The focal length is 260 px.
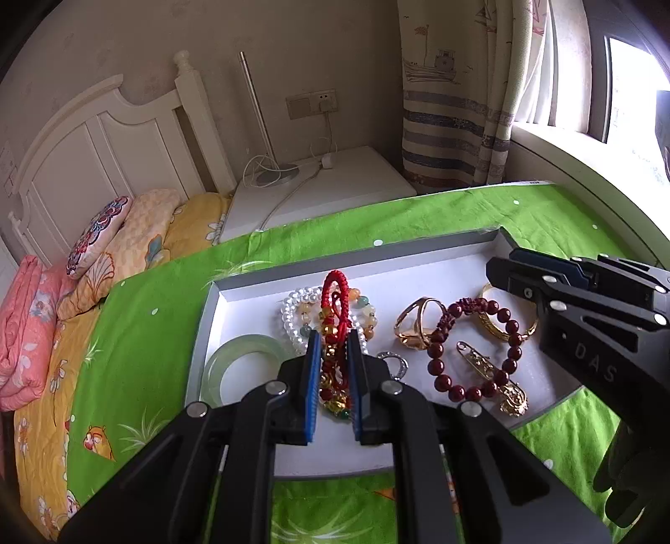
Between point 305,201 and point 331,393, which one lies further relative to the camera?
point 305,201

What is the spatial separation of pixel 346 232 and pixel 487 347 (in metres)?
0.19

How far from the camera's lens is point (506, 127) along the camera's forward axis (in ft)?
1.14

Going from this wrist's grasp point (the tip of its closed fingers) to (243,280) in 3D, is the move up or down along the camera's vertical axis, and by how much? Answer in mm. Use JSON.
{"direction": "up", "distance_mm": 30}

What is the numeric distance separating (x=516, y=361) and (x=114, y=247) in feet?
3.04

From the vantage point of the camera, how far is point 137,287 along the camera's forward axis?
0.29 metres

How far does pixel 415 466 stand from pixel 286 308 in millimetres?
168

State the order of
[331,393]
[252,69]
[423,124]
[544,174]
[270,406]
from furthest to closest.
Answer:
[252,69] > [423,124] > [544,174] > [331,393] > [270,406]

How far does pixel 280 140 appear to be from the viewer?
2.719 ft

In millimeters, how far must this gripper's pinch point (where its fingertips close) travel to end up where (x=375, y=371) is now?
42

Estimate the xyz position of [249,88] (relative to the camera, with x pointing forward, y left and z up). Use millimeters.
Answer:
(616, 262, 580)

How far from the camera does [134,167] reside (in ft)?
2.33

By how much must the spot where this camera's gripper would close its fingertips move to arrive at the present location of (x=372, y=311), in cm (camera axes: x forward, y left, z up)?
(7.4, -3.1, 0.6)

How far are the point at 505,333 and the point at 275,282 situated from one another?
203 mm

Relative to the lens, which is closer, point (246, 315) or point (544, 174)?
point (246, 315)

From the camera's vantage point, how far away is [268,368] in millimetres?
187

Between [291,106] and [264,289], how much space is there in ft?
2.61

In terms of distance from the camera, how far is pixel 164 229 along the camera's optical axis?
0.70m

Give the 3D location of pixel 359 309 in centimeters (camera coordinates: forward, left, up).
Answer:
(20.9, -2.0, -2.8)

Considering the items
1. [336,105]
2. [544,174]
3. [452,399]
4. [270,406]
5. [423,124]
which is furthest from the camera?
[336,105]

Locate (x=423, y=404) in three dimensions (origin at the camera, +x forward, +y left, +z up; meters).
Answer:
(0.071, -0.028, -0.041)

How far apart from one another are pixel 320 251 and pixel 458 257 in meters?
0.15

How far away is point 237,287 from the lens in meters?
0.23

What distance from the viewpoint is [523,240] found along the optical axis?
23.9 centimetres

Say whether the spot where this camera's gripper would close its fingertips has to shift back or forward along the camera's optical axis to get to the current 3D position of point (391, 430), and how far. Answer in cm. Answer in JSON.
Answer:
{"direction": "back", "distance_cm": 6.3}

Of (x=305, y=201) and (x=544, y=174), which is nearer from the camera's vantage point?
(x=544, y=174)

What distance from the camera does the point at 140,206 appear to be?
0.70m
